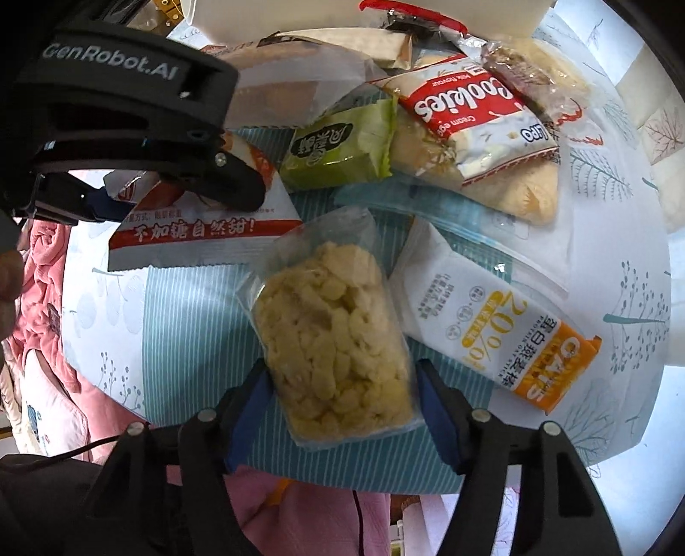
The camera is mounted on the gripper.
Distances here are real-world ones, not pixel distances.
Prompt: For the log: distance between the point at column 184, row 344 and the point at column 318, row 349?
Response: 102 mm

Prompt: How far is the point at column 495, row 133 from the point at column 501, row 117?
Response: 12 mm

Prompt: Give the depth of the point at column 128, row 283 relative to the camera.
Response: 155 mm

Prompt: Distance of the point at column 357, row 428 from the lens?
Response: 94 mm

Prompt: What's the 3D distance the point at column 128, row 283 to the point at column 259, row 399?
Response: 156 mm

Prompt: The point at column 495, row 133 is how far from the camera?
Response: 87 mm

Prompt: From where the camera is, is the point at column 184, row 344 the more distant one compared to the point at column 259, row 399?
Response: yep

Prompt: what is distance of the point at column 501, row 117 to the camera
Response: 86 mm

